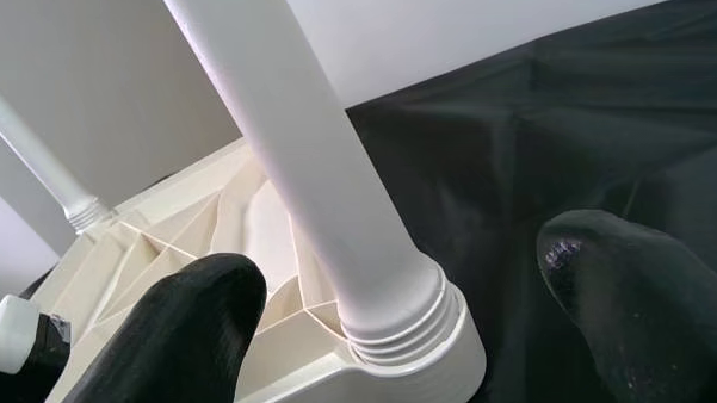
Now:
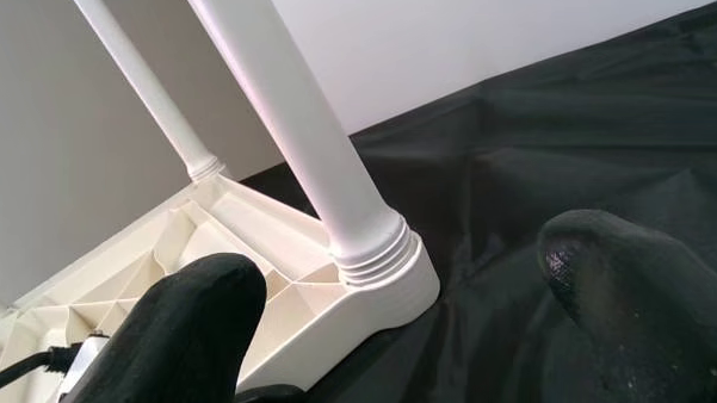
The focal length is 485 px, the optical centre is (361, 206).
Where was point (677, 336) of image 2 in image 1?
on the gripper
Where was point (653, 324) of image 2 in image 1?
on the gripper
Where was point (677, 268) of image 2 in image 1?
on the gripper
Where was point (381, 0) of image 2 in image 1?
out of view
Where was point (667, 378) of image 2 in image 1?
on the gripper
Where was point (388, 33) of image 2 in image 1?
out of view
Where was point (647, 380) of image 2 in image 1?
on the gripper
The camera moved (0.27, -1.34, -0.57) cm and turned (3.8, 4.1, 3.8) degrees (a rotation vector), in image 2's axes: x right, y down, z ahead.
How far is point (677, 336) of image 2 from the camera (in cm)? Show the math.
Same point in image 1: it moves with the camera, so can't triangulate
Depth ≈ 6.4 cm
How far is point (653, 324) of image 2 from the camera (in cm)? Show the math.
Same point in image 1: it moves with the camera, so can't triangulate
Depth ≈ 6.8 cm
